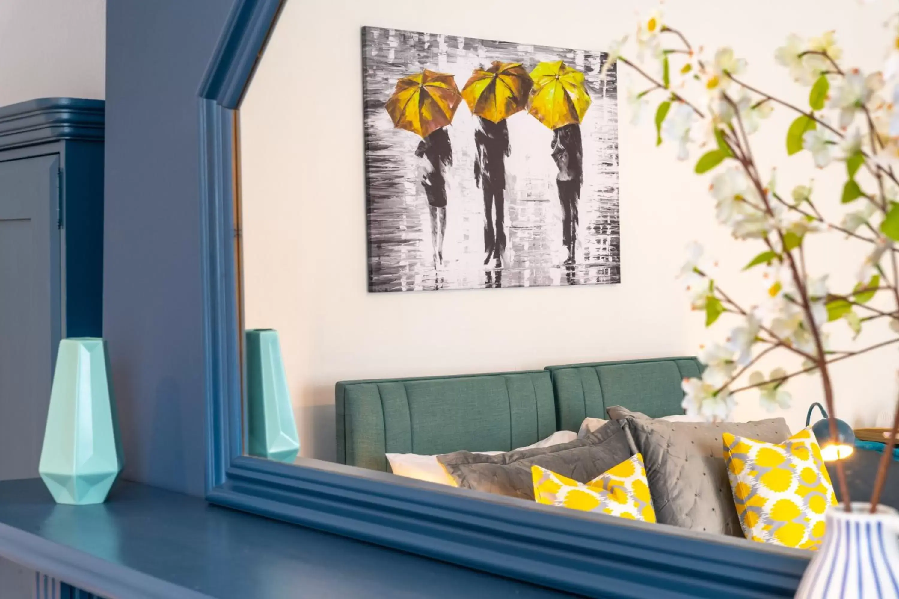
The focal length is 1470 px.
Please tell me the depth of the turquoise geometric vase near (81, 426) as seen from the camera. It's 241 cm away.
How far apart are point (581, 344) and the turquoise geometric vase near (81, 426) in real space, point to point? It's about 96 cm.
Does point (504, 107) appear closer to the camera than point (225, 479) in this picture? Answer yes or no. Yes
